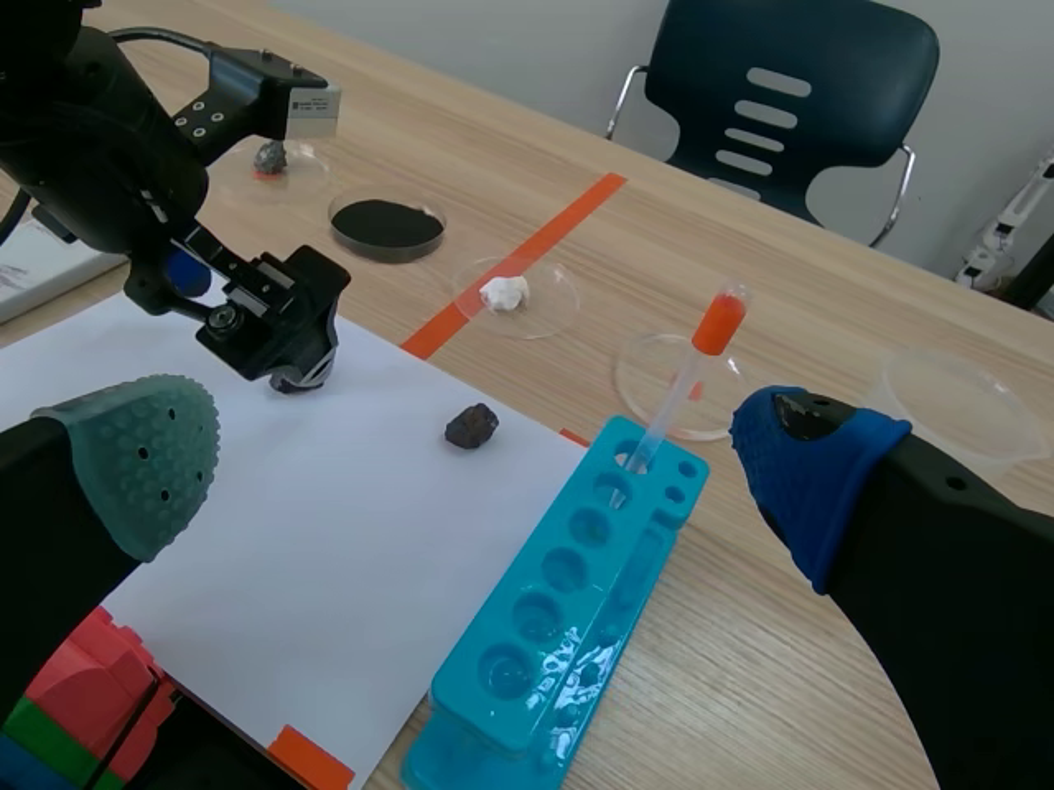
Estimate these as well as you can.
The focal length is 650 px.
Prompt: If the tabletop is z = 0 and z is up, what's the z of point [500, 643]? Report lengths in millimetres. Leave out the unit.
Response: 73

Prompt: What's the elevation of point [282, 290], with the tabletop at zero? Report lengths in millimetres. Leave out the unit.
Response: 96

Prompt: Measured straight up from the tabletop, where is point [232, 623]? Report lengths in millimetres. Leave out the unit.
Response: 0

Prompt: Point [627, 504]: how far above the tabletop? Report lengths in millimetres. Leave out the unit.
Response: 72

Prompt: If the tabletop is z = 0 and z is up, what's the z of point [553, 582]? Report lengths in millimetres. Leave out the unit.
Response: 69

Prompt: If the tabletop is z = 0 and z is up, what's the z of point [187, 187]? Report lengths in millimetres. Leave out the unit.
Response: 140

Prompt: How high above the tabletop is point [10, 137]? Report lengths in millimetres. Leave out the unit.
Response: 168

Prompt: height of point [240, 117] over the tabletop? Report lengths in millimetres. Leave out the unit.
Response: 154

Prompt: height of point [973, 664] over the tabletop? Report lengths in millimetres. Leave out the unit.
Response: 222

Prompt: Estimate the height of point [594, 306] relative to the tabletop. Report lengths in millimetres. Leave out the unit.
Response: 0

